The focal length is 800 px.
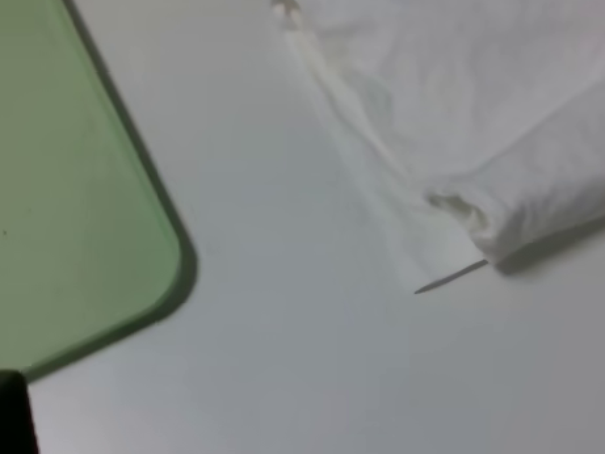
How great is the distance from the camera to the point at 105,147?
0.482 meters

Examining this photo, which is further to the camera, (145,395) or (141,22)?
(141,22)

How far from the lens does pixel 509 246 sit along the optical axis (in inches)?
16.10

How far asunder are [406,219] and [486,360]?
9.0 cm

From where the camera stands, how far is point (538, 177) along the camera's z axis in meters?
0.403

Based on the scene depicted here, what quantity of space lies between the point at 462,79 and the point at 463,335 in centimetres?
16.2

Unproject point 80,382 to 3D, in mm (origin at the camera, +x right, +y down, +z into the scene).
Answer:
(-117, 82, 429)

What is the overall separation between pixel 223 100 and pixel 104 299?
0.142 metres

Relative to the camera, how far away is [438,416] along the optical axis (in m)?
0.408

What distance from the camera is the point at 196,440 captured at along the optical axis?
1.351 feet

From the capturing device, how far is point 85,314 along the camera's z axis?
440 millimetres

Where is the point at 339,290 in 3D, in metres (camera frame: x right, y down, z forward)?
(0.020, 0.035, 0.439)

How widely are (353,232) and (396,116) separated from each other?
0.266 feet

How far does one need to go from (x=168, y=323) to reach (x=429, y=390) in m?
0.145

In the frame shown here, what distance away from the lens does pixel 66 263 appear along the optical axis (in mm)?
453

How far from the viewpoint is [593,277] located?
0.433m

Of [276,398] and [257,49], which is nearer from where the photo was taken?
[276,398]

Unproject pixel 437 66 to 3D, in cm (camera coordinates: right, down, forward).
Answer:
(8.4, -10.0, 49.3)

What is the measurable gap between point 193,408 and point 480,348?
6.05 inches

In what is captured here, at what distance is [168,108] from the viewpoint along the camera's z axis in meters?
0.494
